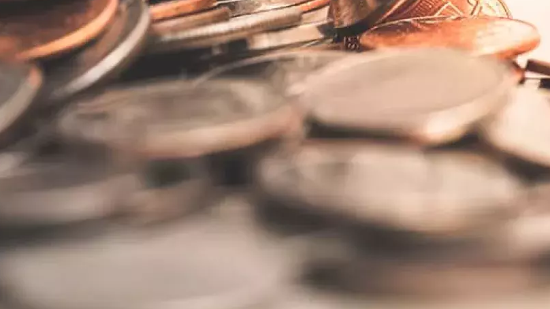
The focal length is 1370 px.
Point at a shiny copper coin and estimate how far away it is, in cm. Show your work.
Position in the image: (458, 35)
Edge pixels: (364, 33), (538, 37)
Apparent span = sqrt((538 - 364)^2 + (37 - 33)^2) = 174 px
Physical span: about 2.0 cm
Depth = focal length * physical span / apparent span = 1370 * 2.0 / 174 = 15.7 cm
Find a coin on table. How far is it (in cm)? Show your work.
Position in the image: (393, 186)
Edge pixels: (256, 172), (527, 201)
Apparent span = sqrt((527 - 256)^2 + (201 - 172)^2) = 273 px
Physical span: about 2.3 cm
Depth = focal length * physical span / apparent span = 1370 * 2.3 / 273 = 11.5 cm
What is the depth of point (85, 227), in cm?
11.4
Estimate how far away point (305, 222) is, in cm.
11.5
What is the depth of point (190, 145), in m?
0.119
